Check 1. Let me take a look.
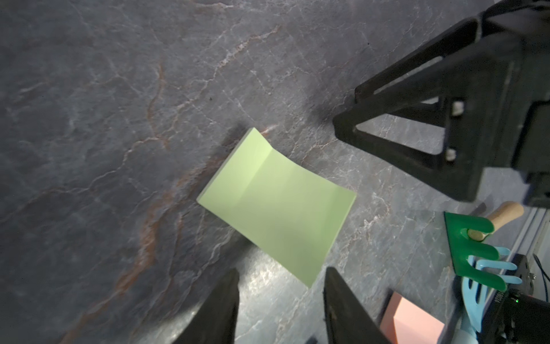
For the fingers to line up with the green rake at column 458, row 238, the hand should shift 204 mm right.
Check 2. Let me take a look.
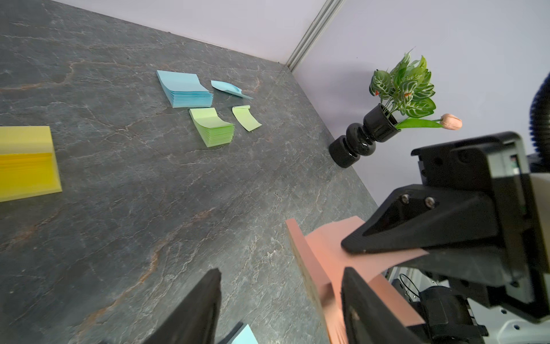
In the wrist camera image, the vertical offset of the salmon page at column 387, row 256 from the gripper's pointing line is 4 mm up.
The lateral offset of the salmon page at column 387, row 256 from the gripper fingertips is 57 mm right.
